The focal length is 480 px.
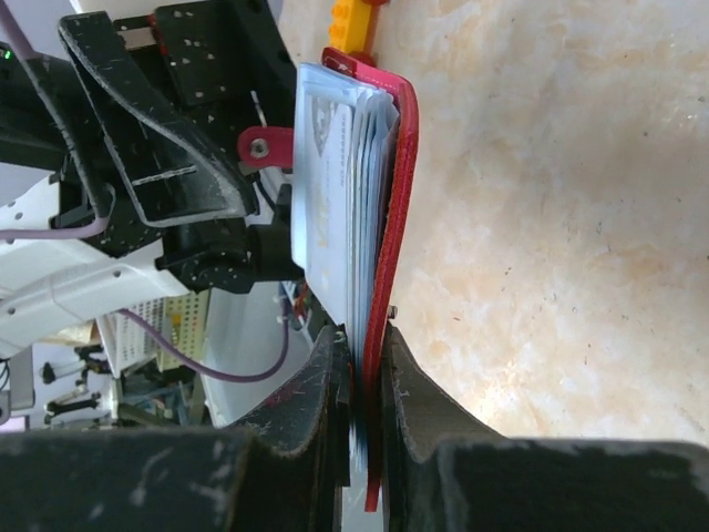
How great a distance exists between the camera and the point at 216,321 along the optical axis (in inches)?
36.04

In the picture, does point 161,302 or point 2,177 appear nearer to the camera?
point 2,177

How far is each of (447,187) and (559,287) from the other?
11.7 centimetres

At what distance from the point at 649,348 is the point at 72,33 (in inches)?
11.89

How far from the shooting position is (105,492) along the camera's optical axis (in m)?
0.03

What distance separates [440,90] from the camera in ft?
1.14

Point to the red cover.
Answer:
(399, 166)

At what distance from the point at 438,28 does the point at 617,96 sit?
0.536ft

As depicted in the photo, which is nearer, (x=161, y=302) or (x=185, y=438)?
(x=185, y=438)

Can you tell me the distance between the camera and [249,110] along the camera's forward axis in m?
0.27

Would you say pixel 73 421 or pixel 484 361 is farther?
pixel 73 421

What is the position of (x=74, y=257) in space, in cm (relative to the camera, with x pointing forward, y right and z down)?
(39.6, -22.5, -0.7)

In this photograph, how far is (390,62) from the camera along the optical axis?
40.1 centimetres

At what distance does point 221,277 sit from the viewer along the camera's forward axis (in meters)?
0.46

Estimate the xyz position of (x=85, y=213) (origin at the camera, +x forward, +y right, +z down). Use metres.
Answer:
(0.357, -0.195, -0.038)

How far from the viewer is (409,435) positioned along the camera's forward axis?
68 mm

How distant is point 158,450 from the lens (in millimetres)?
33

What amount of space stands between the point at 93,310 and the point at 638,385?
447 mm
